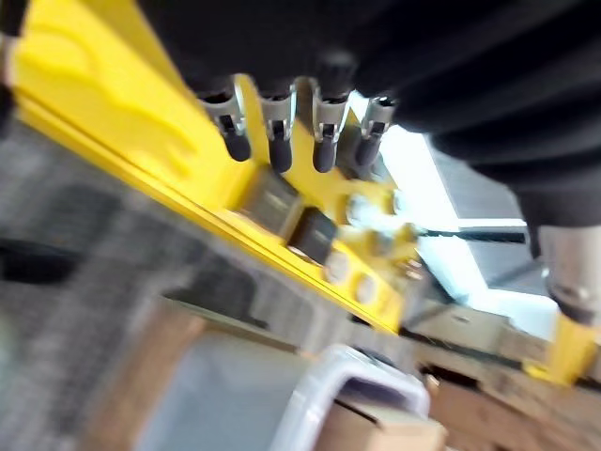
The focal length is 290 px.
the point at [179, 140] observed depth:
42.1 centimetres.
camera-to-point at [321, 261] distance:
61.6 centimetres.
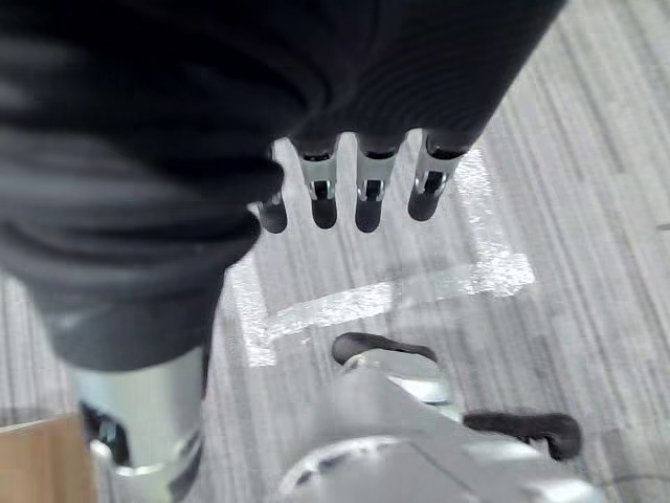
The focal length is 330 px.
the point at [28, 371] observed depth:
65.6 centimetres.
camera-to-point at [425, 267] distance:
60.7 centimetres.
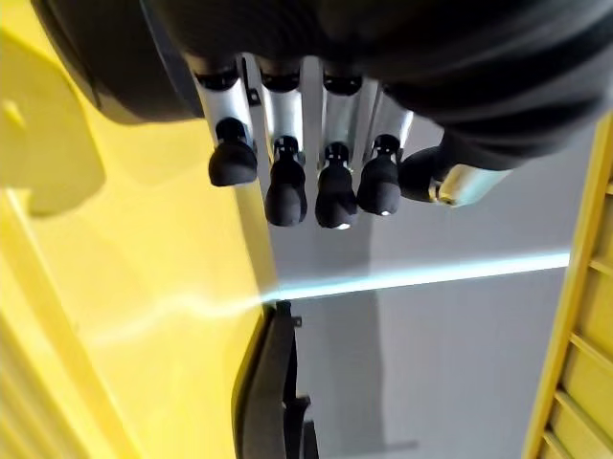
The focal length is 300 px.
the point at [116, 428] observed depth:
12.4 centimetres.
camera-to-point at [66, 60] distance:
10.8 centimetres.
